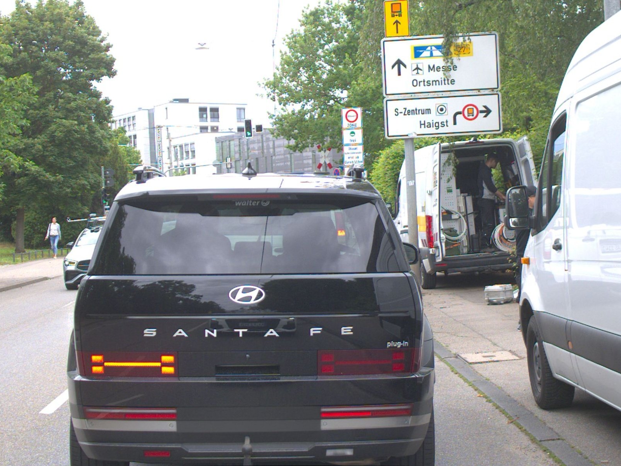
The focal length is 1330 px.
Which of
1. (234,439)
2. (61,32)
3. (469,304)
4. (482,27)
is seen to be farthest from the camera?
(61,32)

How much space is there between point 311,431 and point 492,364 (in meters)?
7.07

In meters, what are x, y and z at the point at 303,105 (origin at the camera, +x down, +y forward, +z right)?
(-5.93, 62.15, -0.32)

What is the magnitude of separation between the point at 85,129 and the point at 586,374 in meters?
50.9

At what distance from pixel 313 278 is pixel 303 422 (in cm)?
66

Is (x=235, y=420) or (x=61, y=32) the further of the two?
(x=61, y=32)

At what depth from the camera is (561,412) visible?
955 cm

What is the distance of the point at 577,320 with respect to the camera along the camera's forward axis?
8.47 meters

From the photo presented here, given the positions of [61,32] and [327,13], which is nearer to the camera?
[61,32]

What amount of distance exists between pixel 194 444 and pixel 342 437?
0.70m

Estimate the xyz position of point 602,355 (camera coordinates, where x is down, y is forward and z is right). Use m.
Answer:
(0.71, 7.77, 1.70)

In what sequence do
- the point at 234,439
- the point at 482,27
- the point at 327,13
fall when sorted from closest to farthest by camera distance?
the point at 234,439 → the point at 482,27 → the point at 327,13

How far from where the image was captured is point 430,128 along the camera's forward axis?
2294cm

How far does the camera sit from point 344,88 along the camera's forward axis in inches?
2485

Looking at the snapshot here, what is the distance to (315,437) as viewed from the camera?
5951mm

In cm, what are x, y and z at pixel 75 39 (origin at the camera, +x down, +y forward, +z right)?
(-849, 5877, -1039)

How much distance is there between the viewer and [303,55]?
64.6m

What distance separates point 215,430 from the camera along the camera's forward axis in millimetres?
6123

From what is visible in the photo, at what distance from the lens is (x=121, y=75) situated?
200 ft

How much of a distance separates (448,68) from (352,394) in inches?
680

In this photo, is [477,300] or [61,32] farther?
[61,32]

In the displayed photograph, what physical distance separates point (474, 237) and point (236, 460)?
57.6 ft

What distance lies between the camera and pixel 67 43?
58578mm
